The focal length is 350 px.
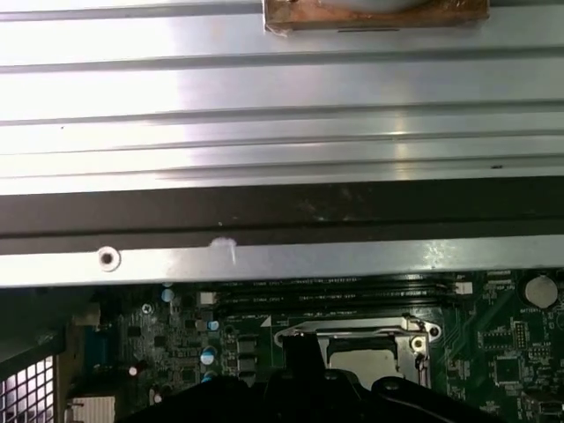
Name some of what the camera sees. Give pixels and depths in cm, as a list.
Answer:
- case walls (264,259): 6.9 cm
- cpu (366,359): 20.6 cm

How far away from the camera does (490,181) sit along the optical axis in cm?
6.9

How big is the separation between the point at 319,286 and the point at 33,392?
15.4cm

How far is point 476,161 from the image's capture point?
0.258 metres

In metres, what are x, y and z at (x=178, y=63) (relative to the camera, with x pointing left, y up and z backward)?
(0.073, 0.109, -0.248)

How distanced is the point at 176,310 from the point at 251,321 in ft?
0.153

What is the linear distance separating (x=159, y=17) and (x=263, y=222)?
0.244 metres

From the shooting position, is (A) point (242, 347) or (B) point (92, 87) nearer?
(A) point (242, 347)

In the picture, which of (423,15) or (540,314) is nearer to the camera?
(540,314)

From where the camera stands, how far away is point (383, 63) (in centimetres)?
25.1

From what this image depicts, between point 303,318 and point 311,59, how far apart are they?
17.9 centimetres

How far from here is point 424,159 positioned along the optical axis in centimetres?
25.7

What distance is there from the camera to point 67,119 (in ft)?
0.800

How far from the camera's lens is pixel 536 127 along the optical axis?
0.837ft

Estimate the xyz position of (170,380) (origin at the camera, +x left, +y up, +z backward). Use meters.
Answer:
(0.067, -0.101, -0.211)

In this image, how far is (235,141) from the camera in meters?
0.252

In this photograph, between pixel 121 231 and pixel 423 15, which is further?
pixel 423 15

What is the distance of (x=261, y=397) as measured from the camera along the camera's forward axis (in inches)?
3.91
